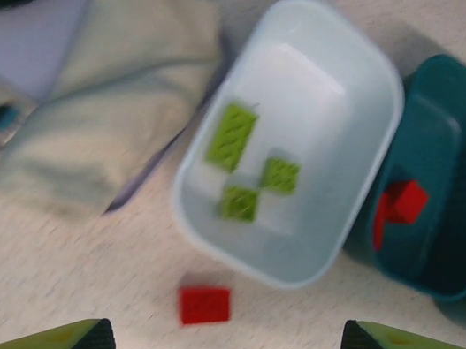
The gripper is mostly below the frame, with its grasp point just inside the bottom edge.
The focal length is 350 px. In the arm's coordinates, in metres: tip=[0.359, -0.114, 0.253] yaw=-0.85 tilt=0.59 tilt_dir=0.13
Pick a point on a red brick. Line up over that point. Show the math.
Red brick: pixel (400, 205)
Where the gripper would land: (138, 251)
Gap right in the picture ≈ 0.276 m
Gap up in the picture ≈ 0.043 m
Picture right, in the arm's axes = (cos(yaw), sin(yaw)) = (cos(-0.85), sin(-0.85)) = (0.660, -0.751)
Picture up, in the arm's axes = (-sin(yaw), cos(yaw)) = (0.751, 0.660)
Move = gap right * picture right + gap up * picture up = 0.276 * (0.660, -0.751) + 0.043 * (0.751, 0.660) = (0.214, -0.179) m
Target = tip + move = (0.359, -0.114) + (0.214, -0.179) = (0.573, -0.293) m
Length of the move = sqrt(0.214^2 + (-0.179)^2) = 0.279 m
Lined up to begin with (within 0.02 m)? 0.279 >= 0.02, so no
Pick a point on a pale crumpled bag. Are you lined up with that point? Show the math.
Pale crumpled bag: pixel (108, 106)
Where the gripper would land: (138, 251)
Gap right in the picture ≈ -0.028 m
Gap up in the picture ≈ 0.119 m
Picture right, in the arm's axes = (cos(yaw), sin(yaw)) = (cos(-0.85), sin(-0.85)) = (0.660, -0.751)
Picture up, in the arm's axes = (-sin(yaw), cos(yaw)) = (0.751, 0.660)
Move = gap right * picture right + gap up * picture up = -0.028 * (0.660, -0.751) + 0.119 * (0.751, 0.660) = (0.071, 0.100) m
Target = tip + move = (0.359, -0.114) + (0.071, 0.100) = (0.430, -0.014) m
Length of the move = sqrt(0.071^2 + 0.100^2) = 0.123 m
Lined up (within 0.02 m)? 0.123 >= 0.02, so no
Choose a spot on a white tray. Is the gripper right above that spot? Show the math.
White tray: pixel (338, 221)
Where the gripper would land: (138, 251)
Gap right in the picture ≈ 0.180 m
Gap up in the picture ≈ 0.027 m
Picture right, in the arm's axes = (cos(yaw), sin(yaw)) = (cos(-0.85), sin(-0.85)) = (0.660, -0.751)
Picture up, in the arm's axes = (-sin(yaw), cos(yaw)) = (0.751, 0.660)
Move = gap right * picture right + gap up * picture up = 0.180 * (0.660, -0.751) + 0.027 * (0.751, 0.660) = (0.139, -0.117) m
Target = tip + move = (0.359, -0.114) + (0.139, -0.117) = (0.498, -0.231) m
Length of the move = sqrt(0.139^2 + (-0.117)^2) = 0.182 m
Lined up (within 0.02 m)? 0.182 >= 0.02, so no
